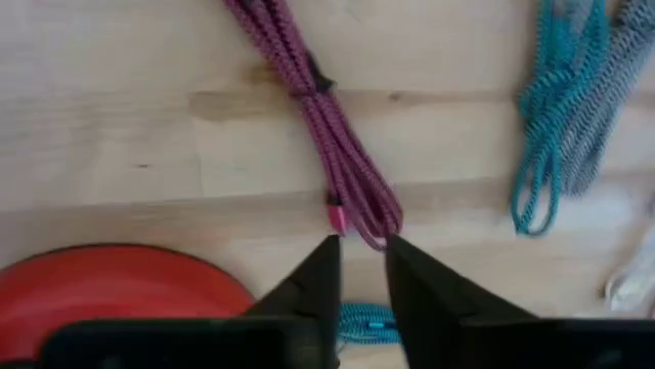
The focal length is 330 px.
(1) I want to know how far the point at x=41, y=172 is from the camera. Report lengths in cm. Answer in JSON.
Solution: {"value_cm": 13.2}
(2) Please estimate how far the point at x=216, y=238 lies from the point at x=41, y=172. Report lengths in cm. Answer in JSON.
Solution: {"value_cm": 7.5}
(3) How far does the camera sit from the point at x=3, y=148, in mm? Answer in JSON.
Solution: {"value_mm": 124}
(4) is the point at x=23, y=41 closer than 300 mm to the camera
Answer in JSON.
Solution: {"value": true}
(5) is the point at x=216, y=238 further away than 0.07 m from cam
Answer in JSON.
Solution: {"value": true}
